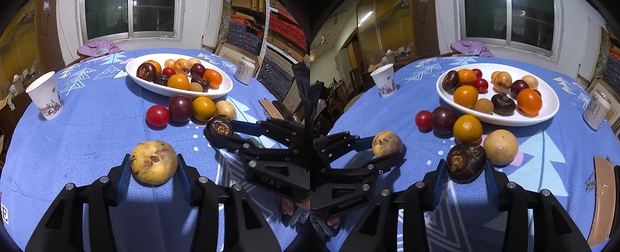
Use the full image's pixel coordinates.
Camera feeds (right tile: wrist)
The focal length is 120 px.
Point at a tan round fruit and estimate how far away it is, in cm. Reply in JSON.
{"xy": [501, 146], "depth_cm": 12.2}
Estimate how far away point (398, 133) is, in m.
0.180
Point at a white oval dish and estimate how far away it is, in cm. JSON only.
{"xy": [550, 114], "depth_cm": 14.2}
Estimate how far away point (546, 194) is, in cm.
6.0
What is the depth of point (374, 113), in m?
0.224
